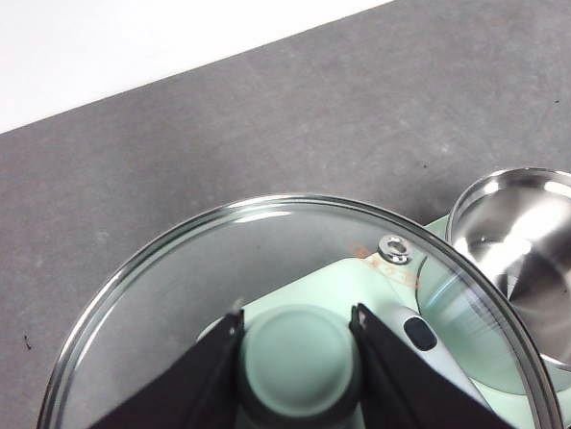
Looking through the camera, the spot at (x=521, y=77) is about 60.0 cm away.
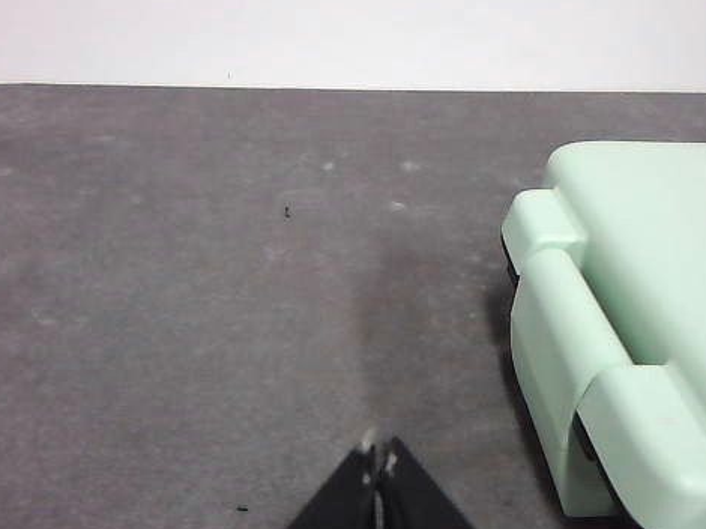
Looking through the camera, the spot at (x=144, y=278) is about 38.4 cm away.
